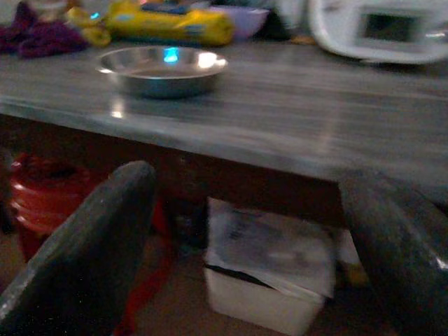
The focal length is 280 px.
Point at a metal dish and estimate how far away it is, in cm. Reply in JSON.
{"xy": [150, 71], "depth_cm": 38.3}
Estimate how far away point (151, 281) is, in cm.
85.5
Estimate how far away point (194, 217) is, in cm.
93.0
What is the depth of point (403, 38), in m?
0.51
